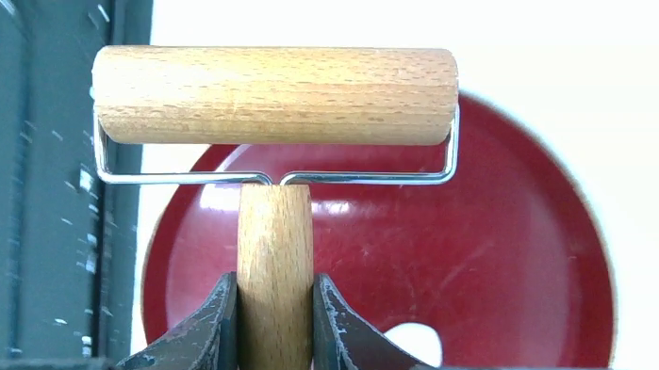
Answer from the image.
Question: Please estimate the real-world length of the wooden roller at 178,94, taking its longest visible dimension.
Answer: ~10.3 cm.

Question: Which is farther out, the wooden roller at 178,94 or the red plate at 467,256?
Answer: The red plate.

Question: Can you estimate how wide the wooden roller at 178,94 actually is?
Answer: ~2.7 cm.

